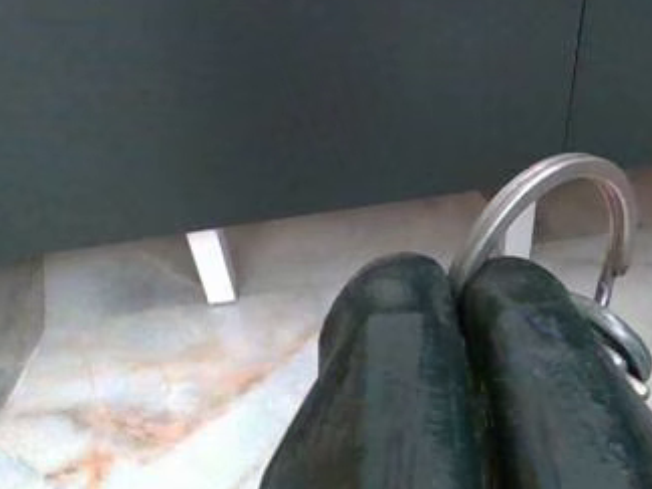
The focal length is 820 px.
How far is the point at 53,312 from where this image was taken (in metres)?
1.117

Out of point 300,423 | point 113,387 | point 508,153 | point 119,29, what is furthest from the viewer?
point 113,387

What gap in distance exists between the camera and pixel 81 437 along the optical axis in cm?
97.2

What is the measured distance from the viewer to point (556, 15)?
741 mm

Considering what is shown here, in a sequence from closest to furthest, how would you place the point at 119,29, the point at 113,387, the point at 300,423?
1. the point at 300,423
2. the point at 119,29
3. the point at 113,387

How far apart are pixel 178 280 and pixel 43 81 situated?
0.442 m

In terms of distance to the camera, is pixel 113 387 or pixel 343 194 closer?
pixel 343 194

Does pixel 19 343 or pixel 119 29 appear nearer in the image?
pixel 119 29

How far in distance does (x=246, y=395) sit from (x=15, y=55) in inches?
18.45

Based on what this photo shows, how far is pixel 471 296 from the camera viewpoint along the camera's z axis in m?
0.083

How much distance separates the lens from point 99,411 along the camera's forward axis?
0.997 m

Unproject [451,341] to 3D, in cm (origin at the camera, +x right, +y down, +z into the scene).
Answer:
(1.1, 0.8, 7.0)

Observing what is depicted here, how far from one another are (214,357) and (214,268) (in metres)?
0.113

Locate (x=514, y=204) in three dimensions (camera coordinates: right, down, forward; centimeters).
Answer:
(2.3, -0.5, 9.8)

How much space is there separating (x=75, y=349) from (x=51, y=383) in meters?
0.055

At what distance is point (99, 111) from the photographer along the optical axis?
2.521ft

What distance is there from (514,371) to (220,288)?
3.349ft

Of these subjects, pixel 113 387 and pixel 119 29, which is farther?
pixel 113 387

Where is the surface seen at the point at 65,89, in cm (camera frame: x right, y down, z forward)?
(-23.2, -13.8, 74.9)

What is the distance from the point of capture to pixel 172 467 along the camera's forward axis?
93.0 cm

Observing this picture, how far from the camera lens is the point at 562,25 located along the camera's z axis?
75.0 centimetres

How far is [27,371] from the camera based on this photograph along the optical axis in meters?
1.050

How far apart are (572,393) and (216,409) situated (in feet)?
3.106
